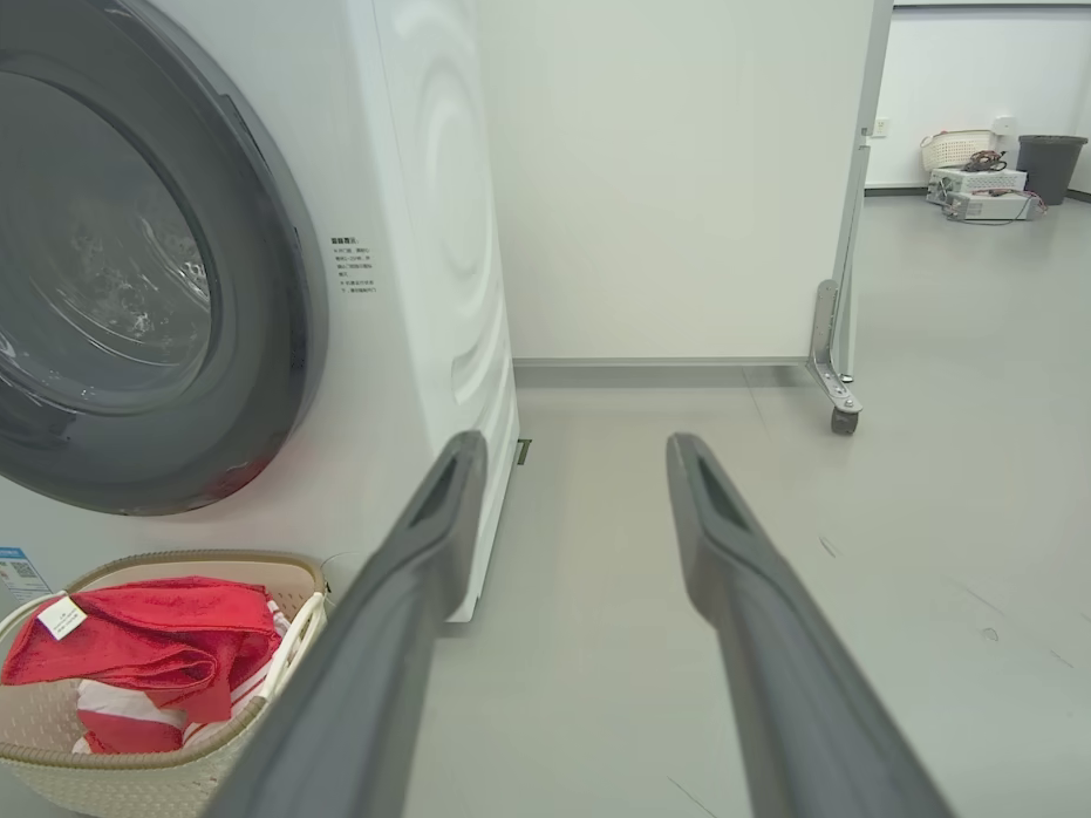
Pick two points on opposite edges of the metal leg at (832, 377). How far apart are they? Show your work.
True size: about 26.4 cm
Edge pixels: (818, 292), (843, 434)
Size in the image = sqrt((843 - 818)^2 + (434 - 292)^2) = 144 px
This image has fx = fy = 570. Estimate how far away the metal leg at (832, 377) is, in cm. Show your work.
Depth = focal length * true size / size in the image = 570 * 26.4 / 144 = 104.5 cm
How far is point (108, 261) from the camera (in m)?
0.525
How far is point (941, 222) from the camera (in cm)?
230.7
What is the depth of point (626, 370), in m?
1.305
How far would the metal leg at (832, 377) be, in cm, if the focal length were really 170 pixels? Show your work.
Depth = focal length * true size / size in the image = 170 * 26.4 / 144 = 31.2 cm
